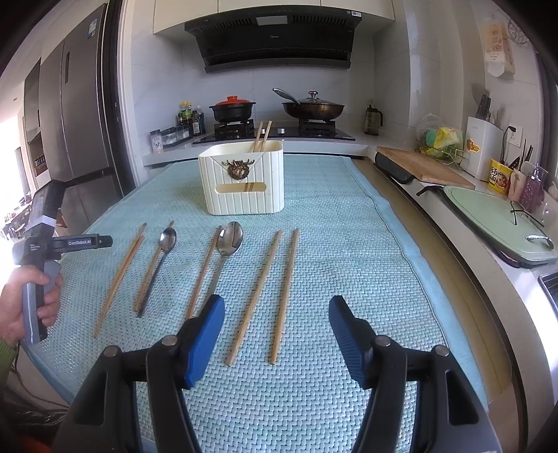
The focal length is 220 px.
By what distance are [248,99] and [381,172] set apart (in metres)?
0.979

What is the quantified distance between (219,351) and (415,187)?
0.506m

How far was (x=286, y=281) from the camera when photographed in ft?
0.882

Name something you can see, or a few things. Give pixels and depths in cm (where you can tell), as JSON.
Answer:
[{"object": "black pot", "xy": [232, 109], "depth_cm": 90.9}, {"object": "cream ribbed utensil holder", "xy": [244, 181], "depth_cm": 37.6}, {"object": "teal mat", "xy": [349, 244], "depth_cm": 33.3}, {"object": "wok", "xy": [312, 108], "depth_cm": 82.9}, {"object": "fridge", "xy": [77, 115]}, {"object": "wooden cutting board", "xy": [422, 163], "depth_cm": 48.5}]

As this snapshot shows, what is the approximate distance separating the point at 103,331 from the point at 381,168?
790 millimetres

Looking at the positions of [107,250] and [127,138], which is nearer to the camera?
[107,250]

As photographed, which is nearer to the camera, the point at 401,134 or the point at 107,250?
the point at 107,250

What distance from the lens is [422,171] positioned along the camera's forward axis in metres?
0.412

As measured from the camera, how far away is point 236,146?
0.451 meters

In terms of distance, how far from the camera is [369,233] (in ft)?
1.164

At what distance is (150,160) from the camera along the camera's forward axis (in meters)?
0.841

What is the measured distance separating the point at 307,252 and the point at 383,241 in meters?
0.138

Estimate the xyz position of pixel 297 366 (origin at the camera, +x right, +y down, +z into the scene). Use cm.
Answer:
(2.1, 12.0, 18.0)

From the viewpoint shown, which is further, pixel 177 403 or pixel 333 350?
pixel 333 350

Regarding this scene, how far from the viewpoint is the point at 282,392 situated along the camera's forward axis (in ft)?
0.516

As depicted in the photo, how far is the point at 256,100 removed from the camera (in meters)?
1.139

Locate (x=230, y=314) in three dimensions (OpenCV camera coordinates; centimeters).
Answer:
(-5.2, 8.4, 23.4)

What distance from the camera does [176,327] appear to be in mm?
215
